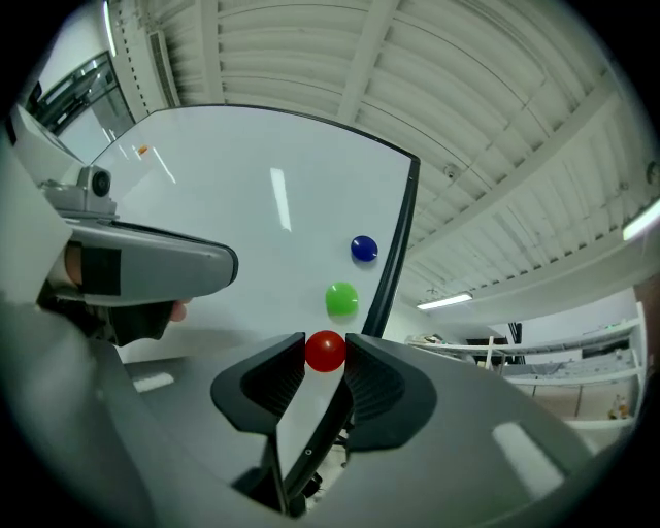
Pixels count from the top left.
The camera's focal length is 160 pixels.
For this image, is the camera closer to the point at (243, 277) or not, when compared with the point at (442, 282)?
Yes

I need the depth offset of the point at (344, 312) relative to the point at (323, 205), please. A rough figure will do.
Approx. -5 cm

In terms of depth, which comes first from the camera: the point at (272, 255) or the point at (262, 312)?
The point at (262, 312)

